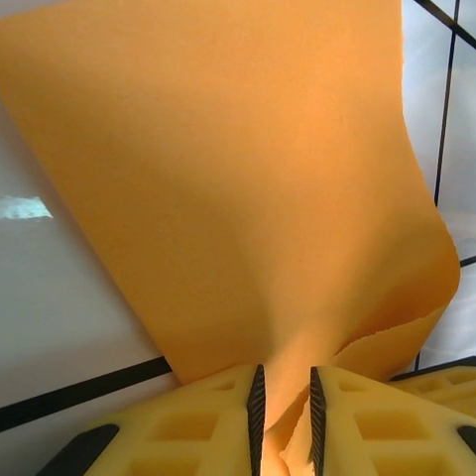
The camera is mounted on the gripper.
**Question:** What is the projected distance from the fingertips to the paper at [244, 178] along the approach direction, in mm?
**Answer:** Still 15 mm.

